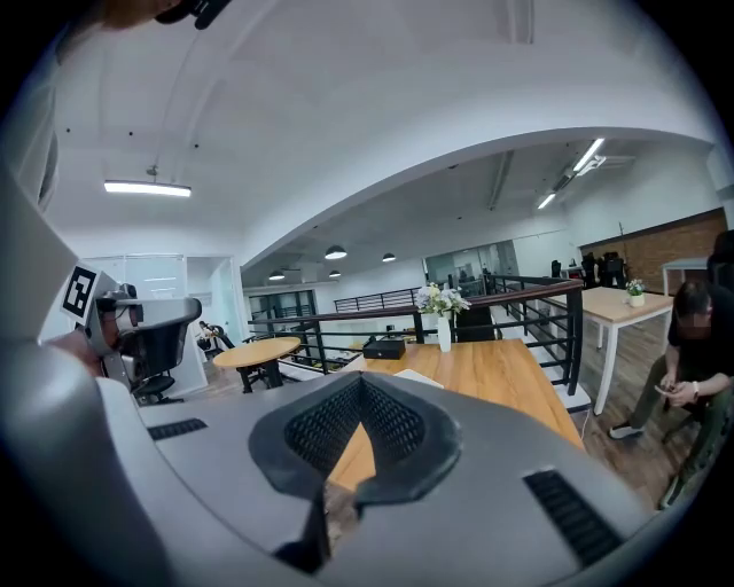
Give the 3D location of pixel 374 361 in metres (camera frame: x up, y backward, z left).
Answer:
(-0.440, -1.016, -0.063)

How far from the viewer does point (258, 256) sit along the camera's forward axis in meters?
2.803

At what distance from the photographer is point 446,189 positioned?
4.034 metres

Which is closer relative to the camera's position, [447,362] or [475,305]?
[447,362]

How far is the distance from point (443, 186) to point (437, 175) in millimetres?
541

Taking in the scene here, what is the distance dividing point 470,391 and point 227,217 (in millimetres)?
4551

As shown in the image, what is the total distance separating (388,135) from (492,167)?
352.4cm

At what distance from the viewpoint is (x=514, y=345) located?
30.03 inches

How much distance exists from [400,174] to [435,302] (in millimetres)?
1169

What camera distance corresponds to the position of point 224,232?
2929mm

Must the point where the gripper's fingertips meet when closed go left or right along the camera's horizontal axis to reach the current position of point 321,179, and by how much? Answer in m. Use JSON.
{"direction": "left", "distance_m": 0.491}

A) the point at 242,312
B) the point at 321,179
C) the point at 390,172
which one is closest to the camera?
the point at 390,172

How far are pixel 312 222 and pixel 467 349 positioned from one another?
204.1 centimetres

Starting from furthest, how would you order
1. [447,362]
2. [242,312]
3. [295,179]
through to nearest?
[242,312], [295,179], [447,362]

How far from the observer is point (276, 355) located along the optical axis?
1.454 metres

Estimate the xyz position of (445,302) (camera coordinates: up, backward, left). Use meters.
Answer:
(-0.065, -0.874, -0.434)

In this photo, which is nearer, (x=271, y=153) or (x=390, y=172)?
(x=390, y=172)

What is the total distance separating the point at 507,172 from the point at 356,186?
390.9 cm

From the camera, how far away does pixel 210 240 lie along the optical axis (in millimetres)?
2698

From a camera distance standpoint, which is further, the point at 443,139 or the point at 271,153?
the point at 271,153

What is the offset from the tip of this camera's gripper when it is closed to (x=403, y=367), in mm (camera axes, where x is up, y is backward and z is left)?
(-366, -773, -217)

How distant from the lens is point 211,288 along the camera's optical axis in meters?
4.611

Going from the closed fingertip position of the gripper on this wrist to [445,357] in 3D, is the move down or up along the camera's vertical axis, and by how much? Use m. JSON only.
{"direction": "down", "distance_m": 0.323}

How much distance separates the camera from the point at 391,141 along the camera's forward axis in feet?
4.355

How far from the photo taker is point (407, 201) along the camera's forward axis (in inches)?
177.05

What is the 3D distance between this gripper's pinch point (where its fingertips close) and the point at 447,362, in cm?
89.9

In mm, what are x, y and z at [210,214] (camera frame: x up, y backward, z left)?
(1533, -2696, 3136)
